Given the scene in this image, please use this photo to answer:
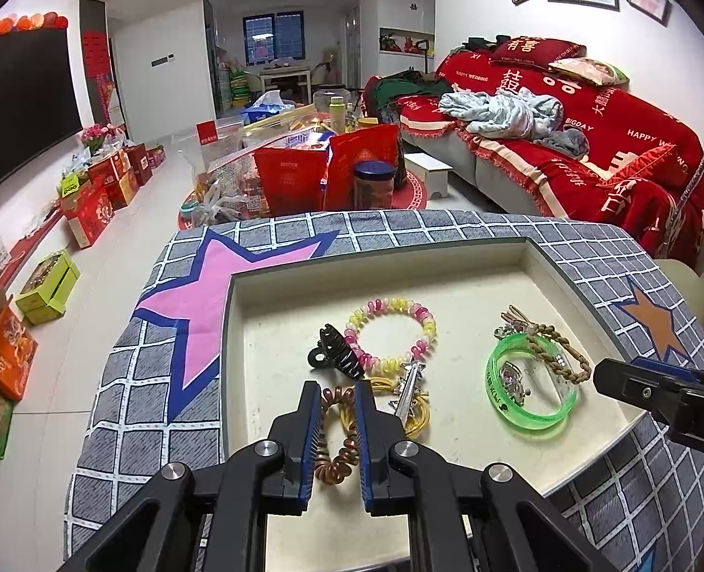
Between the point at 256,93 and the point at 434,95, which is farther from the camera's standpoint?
the point at 256,93

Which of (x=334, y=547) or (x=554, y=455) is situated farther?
(x=554, y=455)

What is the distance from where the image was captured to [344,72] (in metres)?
4.715

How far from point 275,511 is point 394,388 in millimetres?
137

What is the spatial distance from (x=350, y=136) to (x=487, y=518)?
2.455 ft

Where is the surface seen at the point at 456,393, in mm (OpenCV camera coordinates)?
(70, 70, 186)

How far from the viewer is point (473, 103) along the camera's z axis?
134.0 centimetres

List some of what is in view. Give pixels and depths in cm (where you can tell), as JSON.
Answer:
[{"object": "red-covered sofa", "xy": [611, 130]}, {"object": "dark television screen", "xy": [5, 118]}, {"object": "grey grid cloth", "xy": [435, 226], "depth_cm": 35.2}, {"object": "silver hair clip", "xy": [407, 386], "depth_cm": 17.6}, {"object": "yellow hair tie", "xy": [417, 418]}, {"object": "pink-and-yellow spiral bracelet", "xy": [393, 332]}]

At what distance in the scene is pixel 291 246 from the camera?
32.0cm

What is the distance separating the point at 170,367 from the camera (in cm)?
19.9

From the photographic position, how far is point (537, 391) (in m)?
0.182

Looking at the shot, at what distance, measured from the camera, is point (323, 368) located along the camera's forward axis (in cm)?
20.2

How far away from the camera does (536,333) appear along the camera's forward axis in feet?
0.656

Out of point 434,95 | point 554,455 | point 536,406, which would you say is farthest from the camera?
point 434,95

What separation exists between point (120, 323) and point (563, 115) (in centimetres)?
244.6

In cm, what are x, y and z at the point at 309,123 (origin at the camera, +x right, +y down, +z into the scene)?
(-13.0, -52.5, 87.4)

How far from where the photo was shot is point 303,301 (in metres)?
0.247

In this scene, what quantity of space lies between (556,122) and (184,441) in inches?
76.83
